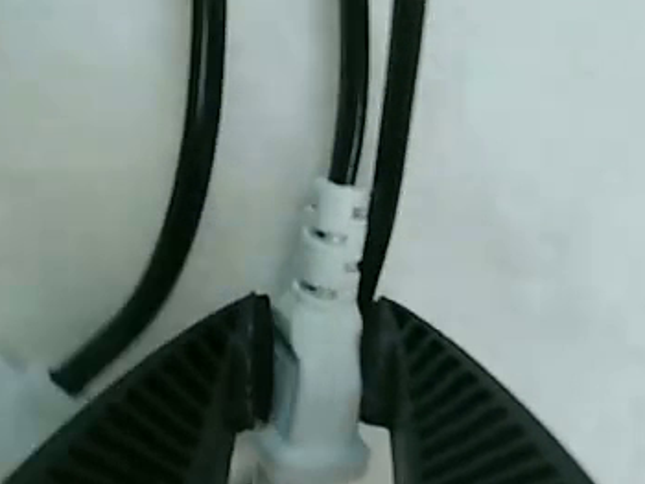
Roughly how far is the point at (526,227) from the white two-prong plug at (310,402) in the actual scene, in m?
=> 0.043 meters.
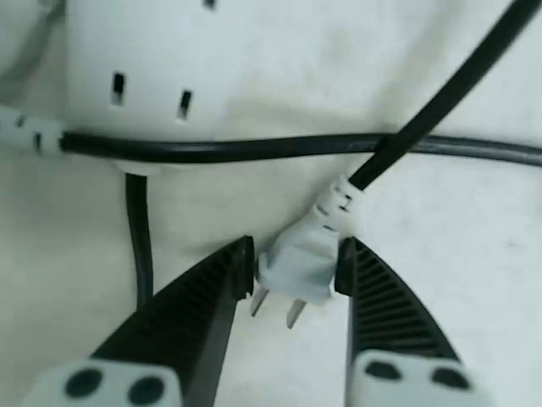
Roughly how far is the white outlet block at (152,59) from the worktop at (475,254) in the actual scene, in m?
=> 0.114 meters.
